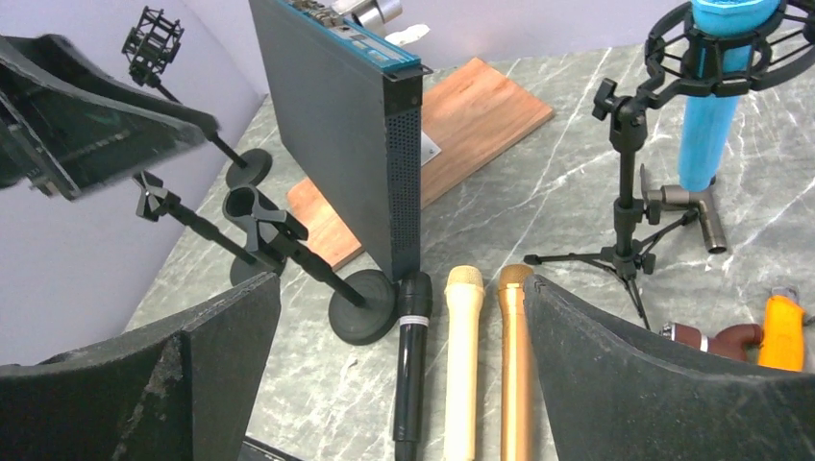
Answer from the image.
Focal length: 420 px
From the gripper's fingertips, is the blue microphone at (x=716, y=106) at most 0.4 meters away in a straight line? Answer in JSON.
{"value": true}
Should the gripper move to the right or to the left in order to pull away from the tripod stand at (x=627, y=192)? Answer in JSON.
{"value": "left"}
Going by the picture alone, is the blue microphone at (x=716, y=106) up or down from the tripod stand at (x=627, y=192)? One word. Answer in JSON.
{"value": "up"}
